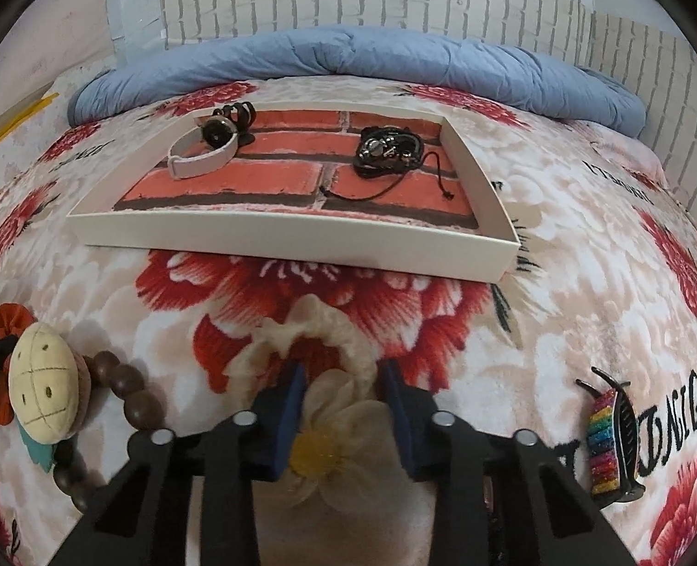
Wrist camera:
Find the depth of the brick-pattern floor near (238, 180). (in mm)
about 220 millimeters
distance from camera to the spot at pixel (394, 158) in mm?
about 239 millimeters
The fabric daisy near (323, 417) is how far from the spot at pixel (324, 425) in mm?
about 4 millimeters
